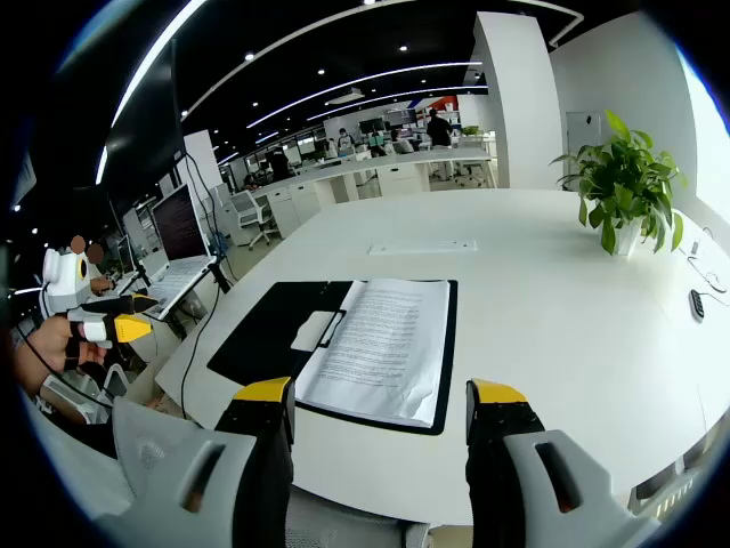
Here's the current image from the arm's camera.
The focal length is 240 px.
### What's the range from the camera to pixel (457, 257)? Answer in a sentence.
It's 0.561 m away.

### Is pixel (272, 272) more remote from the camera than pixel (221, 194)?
No

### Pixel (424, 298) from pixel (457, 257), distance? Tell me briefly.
Around 0.176 m, point to point.

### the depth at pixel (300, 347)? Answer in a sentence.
That's 0.422 m.

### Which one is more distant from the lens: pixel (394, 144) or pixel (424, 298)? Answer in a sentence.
Pixel (394, 144) is the more distant one.

